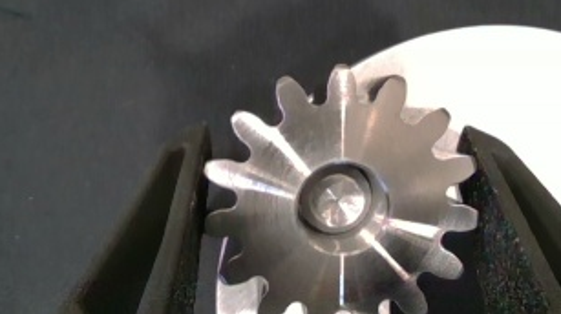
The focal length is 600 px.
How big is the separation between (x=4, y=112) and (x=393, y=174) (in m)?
0.104

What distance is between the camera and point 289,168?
0.342ft

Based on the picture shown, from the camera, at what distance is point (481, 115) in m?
0.151

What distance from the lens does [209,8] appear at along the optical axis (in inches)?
6.01

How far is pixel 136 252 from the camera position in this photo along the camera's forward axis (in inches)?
3.52

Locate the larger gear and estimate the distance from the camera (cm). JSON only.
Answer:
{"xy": [337, 209], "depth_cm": 10.7}

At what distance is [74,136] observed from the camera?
0.505 ft

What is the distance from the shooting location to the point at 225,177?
10.4cm

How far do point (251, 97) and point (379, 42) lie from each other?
3.7 centimetres

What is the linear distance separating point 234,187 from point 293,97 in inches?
0.74

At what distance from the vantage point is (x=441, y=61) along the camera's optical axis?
5.94 inches

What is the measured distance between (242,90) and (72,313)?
3.49 inches

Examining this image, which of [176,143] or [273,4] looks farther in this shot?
[273,4]

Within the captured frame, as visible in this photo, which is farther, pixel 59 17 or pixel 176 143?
pixel 59 17

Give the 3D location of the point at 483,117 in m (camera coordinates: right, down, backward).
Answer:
(0.052, -0.010, -0.151)

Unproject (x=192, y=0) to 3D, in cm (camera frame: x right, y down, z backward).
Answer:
(-2.2, -4.0, -15.2)

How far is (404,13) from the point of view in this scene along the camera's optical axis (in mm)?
155

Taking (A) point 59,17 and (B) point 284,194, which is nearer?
(B) point 284,194
